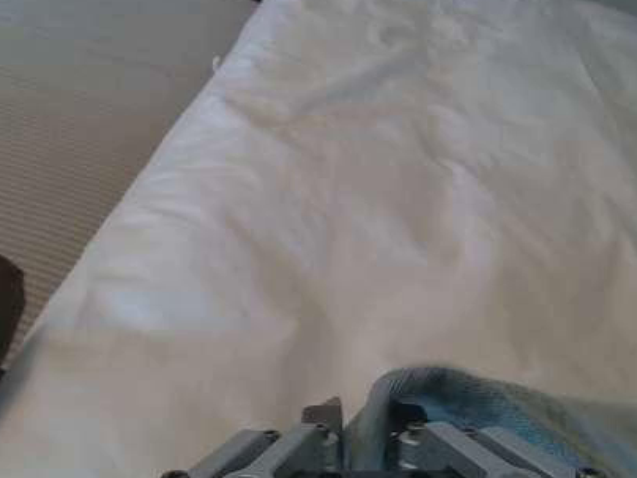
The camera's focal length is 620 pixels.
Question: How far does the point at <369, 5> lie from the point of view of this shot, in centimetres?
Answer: Approximately 88.4 cm.

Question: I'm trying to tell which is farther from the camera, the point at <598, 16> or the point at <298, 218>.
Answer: The point at <598, 16>.

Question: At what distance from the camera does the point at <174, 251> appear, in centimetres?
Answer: Approximately 38.4 cm.

